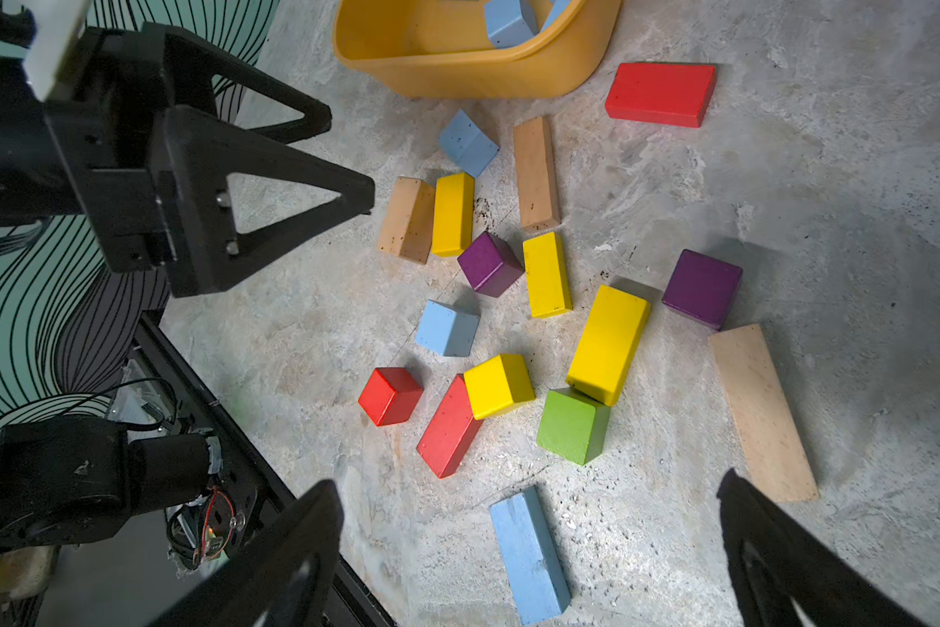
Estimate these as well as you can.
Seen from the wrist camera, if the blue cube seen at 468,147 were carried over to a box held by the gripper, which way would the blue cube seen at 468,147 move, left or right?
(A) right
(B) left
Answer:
A
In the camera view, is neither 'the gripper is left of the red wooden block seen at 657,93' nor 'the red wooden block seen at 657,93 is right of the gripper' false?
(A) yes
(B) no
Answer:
A
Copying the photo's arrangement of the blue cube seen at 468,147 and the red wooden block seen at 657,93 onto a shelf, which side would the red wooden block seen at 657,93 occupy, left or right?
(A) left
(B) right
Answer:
B
